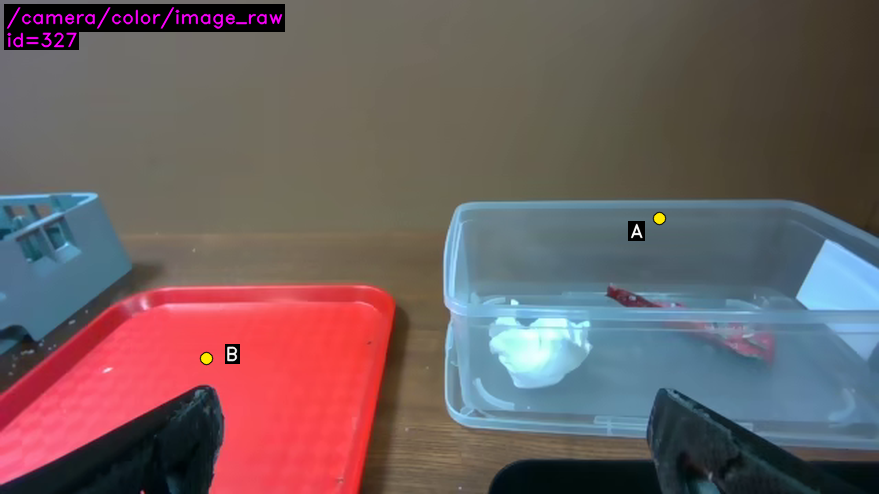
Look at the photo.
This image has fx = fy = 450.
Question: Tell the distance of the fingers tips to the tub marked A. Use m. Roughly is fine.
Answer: I estimate 0.39 meters.

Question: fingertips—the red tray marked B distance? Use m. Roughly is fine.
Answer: My estimate: 0.37 meters.

